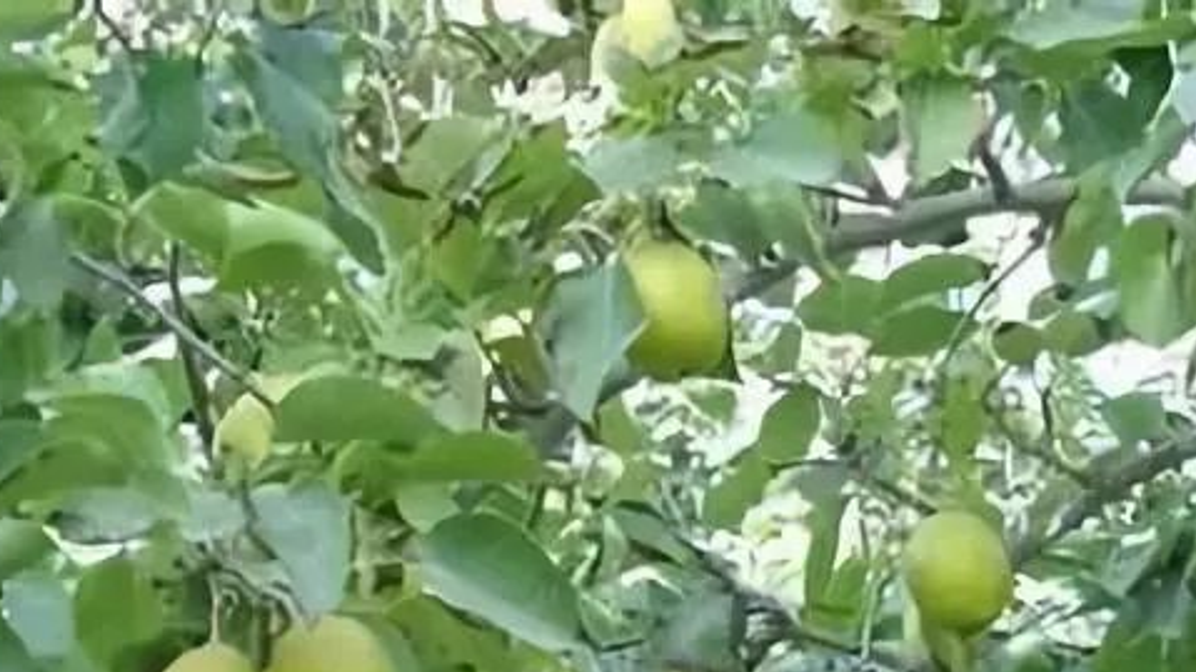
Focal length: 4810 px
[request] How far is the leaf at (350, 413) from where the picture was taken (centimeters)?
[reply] 228 centimeters
